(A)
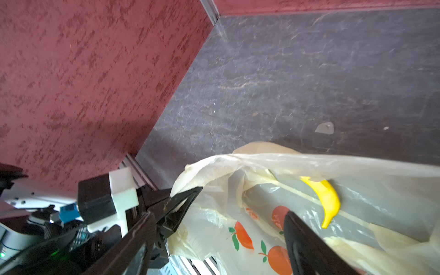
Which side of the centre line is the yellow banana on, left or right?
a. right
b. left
a.

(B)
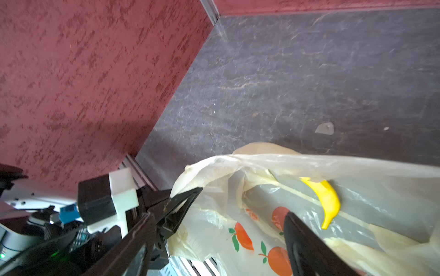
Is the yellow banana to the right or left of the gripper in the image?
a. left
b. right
b.

